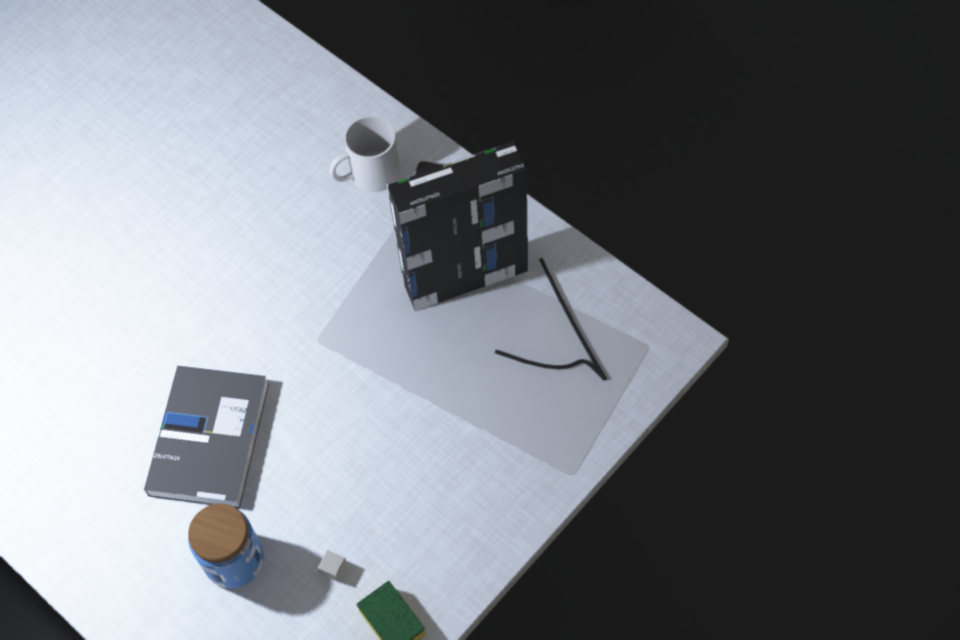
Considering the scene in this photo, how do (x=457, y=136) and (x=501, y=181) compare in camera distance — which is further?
(x=457, y=136)

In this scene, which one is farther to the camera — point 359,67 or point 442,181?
point 359,67

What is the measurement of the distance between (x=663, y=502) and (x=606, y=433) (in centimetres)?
87.4

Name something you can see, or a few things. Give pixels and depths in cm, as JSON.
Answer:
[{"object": "book", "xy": [207, 436], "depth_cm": 212.3}, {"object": "box", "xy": [461, 225], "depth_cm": 207.3}]

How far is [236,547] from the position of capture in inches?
76.57

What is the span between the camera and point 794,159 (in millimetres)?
3337

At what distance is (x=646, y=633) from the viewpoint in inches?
111.73

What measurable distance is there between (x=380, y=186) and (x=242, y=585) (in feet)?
2.234

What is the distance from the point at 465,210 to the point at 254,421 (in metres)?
0.445

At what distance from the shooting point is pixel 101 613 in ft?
6.677

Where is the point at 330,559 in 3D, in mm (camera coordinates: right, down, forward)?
(-210, 336, 2029)

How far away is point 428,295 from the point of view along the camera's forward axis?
2.212m

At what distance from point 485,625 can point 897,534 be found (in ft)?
2.786

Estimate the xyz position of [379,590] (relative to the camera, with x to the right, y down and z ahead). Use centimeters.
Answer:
(-13.9, 37.4, 200.2)

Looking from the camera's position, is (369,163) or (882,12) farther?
(882,12)

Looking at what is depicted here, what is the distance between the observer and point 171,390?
2.160 metres

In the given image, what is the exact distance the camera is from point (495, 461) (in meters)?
2.120

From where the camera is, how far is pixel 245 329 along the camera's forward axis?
2236 mm
